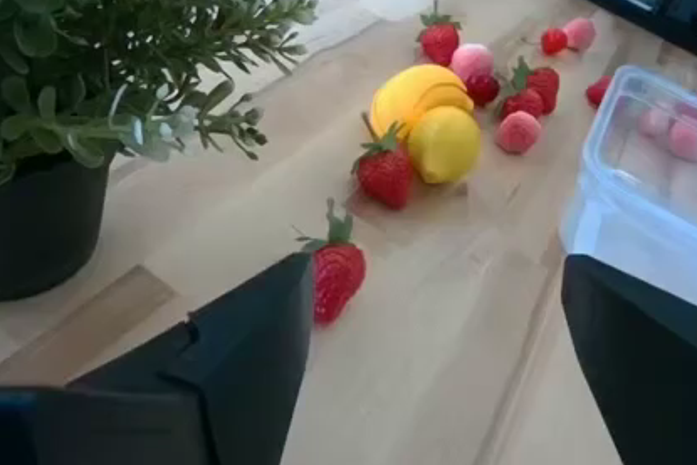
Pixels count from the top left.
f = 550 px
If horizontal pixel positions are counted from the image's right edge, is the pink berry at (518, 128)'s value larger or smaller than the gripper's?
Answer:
Smaller.
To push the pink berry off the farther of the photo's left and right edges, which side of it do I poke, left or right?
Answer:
Right.
